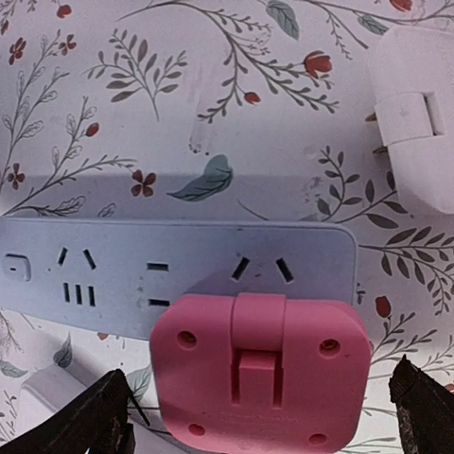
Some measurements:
**Numbering them 1 and 2 from the right in this photo, which gets number 1, the white adapter @ [440, 132] or the pink plug @ [260, 374]?**
the white adapter

**When pixel columns are numbered from the left, which object has the smaller column index, the pale blue power strip @ [85, 274] or the white adapter @ [440, 132]?**
the pale blue power strip

**If a hook dragged the pale blue power strip @ [85, 274] horizontally until it reached the nearer side edge of the picture, would it move left or right?**
left

